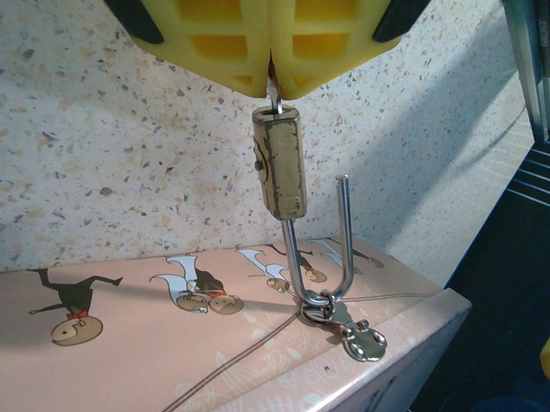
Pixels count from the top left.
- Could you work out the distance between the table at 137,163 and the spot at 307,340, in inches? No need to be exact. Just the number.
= 3
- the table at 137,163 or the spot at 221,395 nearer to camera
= spot at 221,395
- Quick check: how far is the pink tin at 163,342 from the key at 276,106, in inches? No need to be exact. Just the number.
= 3
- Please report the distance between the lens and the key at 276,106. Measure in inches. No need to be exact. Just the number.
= 3
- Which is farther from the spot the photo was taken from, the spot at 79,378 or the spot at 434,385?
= spot at 434,385
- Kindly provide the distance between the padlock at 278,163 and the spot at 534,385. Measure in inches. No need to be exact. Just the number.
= 26
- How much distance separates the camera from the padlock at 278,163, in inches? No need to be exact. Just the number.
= 3
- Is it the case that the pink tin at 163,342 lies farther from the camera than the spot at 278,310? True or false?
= False.
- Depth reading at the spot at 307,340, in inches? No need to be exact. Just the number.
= 5
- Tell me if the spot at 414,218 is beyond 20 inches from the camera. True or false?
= False.
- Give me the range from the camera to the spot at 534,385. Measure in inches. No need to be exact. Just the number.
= 20
